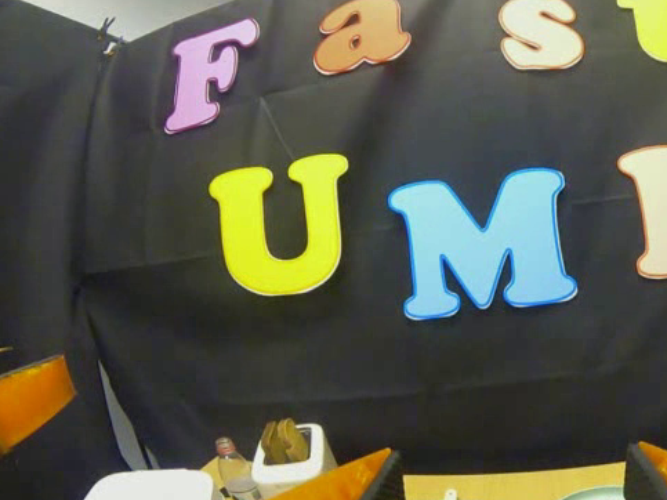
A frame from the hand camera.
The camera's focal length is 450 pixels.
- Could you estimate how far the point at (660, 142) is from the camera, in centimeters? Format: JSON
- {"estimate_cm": 70.2}
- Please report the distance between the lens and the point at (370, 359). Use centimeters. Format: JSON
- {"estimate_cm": 88.8}
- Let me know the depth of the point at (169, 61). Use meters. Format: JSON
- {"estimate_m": 1.093}
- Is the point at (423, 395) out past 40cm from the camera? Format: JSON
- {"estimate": true}
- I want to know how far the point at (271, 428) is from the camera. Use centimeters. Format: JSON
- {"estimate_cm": 70.5}
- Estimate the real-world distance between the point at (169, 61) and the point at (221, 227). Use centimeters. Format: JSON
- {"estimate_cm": 58.5}
